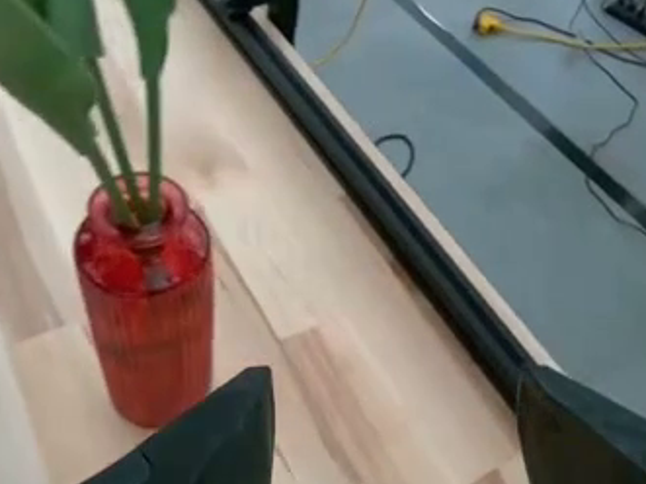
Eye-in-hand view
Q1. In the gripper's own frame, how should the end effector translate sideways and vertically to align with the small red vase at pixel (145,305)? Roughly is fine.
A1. Left by 82 millimetres / down by 32 millimetres

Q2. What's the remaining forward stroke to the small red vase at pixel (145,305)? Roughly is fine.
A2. 120 millimetres

